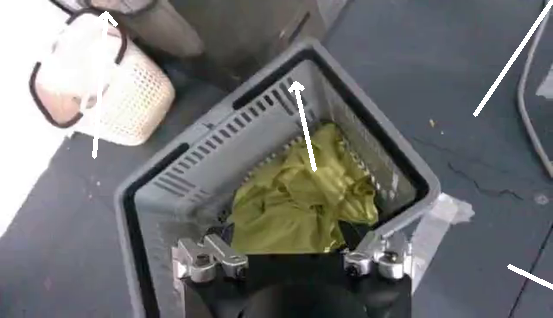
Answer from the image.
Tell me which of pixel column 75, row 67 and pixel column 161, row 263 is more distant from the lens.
Pixel column 75, row 67

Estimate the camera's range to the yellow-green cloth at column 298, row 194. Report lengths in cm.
About 44.2 cm

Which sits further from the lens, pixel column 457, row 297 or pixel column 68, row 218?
Pixel column 68, row 218

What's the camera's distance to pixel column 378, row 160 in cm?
About 35.7 cm

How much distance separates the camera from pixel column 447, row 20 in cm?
About 49.2 cm

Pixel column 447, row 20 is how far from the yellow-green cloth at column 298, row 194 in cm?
About 40.0 cm

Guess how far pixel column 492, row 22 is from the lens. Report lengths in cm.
About 45.8 cm

